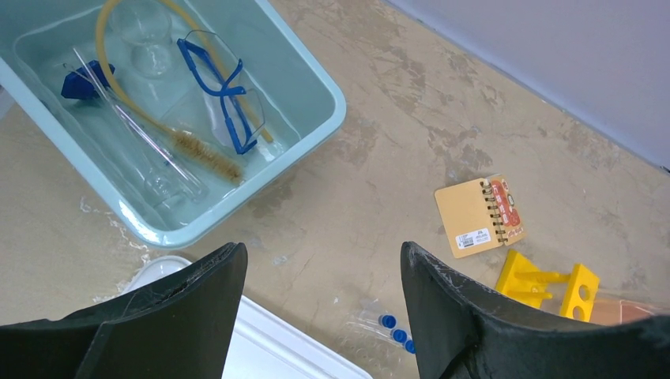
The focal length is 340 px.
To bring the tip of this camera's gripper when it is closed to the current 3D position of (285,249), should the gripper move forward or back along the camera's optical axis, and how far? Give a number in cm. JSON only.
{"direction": "forward", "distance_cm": 26.9}

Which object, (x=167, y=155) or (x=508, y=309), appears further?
(x=167, y=155)

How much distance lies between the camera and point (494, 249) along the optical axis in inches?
20.70

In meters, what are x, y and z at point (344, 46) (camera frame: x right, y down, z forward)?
(0.006, -0.222, 0.516)

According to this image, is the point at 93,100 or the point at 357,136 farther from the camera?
the point at 357,136

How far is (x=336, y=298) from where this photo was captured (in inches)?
16.72

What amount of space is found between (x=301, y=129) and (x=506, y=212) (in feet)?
1.115

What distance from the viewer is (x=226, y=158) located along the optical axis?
39.9 cm

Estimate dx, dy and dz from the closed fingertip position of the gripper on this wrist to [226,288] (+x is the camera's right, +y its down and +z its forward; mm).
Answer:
(-33, 9, -28)

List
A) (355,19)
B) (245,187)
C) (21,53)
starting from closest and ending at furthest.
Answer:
(245,187) < (21,53) < (355,19)

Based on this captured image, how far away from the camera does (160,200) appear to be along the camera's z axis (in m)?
0.375

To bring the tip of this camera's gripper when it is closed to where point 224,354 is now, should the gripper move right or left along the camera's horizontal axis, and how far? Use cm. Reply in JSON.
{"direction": "left", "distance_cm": 3.4}

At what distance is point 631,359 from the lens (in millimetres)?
37

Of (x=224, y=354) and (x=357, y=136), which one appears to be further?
(x=357, y=136)

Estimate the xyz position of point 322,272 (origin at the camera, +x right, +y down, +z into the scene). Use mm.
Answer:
(-22, 99, 426)

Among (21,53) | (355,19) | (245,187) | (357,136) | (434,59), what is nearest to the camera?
(245,187)

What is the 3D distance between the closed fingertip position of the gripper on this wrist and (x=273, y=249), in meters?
0.277

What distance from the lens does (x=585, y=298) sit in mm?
453

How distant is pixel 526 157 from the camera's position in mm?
596

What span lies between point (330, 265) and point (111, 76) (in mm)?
322

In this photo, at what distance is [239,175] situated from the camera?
40.3 cm

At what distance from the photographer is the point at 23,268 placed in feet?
1.069

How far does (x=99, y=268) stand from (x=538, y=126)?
2.315ft

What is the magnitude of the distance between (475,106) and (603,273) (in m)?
0.376

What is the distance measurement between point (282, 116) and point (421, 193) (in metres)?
0.231

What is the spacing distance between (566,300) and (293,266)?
0.359 metres

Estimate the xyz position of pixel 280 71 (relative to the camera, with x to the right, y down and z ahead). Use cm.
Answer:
(-6.4, -12.9, 36.1)
